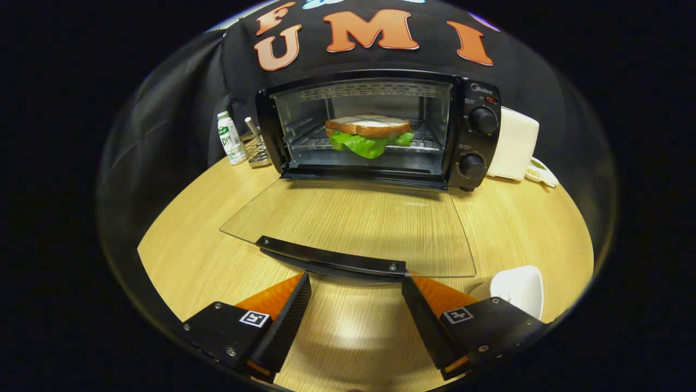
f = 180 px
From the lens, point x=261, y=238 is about 0.14 metres away.
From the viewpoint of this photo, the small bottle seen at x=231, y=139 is 0.36 metres away.
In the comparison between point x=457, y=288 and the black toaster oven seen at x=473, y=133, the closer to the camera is point x=457, y=288.
